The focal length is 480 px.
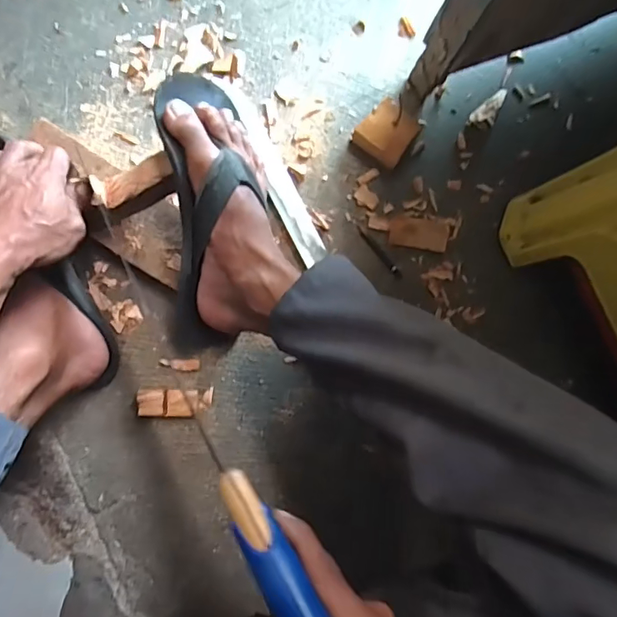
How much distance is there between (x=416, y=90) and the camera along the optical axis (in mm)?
608

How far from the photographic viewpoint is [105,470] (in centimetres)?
53.5

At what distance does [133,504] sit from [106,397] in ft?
0.407

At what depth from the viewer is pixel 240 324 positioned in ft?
1.570

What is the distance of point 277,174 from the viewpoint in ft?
1.906

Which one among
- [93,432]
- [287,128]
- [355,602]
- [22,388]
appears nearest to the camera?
[355,602]

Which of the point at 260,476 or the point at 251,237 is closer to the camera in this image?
the point at 251,237

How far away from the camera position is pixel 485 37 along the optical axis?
1.663 feet

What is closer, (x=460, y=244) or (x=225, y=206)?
(x=225, y=206)

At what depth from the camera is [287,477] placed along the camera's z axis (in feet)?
1.801

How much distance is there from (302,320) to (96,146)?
0.353 meters

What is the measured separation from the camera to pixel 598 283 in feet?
1.553

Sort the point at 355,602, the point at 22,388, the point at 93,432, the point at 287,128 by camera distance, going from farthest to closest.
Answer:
the point at 287,128
the point at 93,432
the point at 22,388
the point at 355,602

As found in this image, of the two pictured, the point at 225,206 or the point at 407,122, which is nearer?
the point at 225,206

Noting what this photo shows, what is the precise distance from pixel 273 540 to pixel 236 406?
0.269 metres

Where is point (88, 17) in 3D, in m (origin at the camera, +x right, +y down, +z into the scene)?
(-0.267, -0.354, 0.578)

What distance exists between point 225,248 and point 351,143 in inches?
9.80

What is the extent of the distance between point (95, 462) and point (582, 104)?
0.747 metres

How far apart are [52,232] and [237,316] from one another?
17.8 cm

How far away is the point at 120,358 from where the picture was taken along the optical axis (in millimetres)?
547

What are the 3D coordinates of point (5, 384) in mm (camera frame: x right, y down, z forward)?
(-261, 66, 410)

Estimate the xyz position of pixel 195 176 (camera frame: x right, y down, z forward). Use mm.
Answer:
(-106, -124, 446)

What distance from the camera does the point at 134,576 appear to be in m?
0.525
